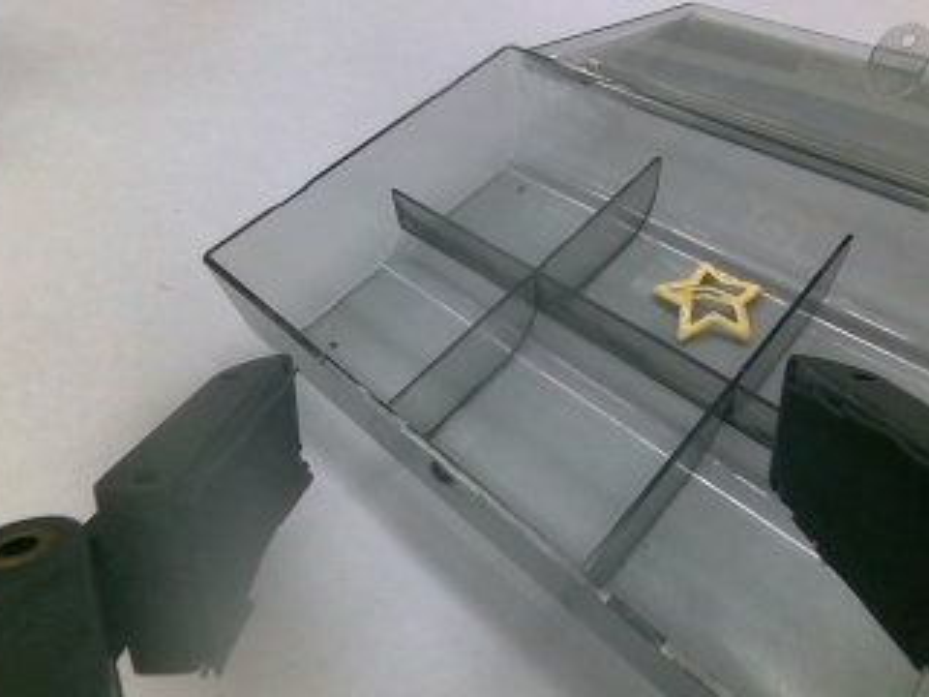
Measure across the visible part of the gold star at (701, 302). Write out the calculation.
Real size ≈ 2.4 cm
Edge pixels: (666, 302), (753, 302)
Size in pixels = 753 - 666 = 87 px
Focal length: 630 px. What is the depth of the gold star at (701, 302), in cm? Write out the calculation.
Distance = focal length * real size / size in pixels = 630 * 2.4 / 87 = 17.4 cm
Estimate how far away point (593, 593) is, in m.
0.103
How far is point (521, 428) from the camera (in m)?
0.170
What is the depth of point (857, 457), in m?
0.078
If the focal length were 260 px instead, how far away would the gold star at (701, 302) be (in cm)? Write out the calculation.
Distance = focal length * real size / size in pixels = 260 * 2.4 / 87 = 7.2 cm
